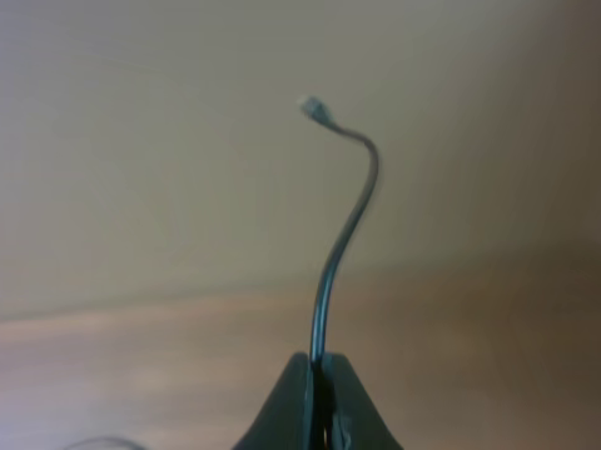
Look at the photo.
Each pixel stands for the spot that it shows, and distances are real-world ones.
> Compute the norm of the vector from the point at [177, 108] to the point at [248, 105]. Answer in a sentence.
The actual distance between the point at [177, 108] and the point at [248, 105] is close to 9.3 cm.
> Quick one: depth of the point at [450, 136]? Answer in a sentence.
Looking through the camera, the point at [450, 136] is about 59.4 cm away.
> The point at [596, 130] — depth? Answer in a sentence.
Judging by eye, the point at [596, 130] is 60.6 cm from the camera.
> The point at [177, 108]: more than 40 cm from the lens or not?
Yes
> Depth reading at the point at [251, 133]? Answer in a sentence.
The distance between the lens and the point at [251, 133] is 56.6 cm.
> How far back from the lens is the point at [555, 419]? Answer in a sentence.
The point at [555, 419] sits 47.6 cm from the camera.
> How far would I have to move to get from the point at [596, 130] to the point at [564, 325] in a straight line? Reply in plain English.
Straight-line distance, the point at [596, 130] to the point at [564, 325]: 30.7 cm.
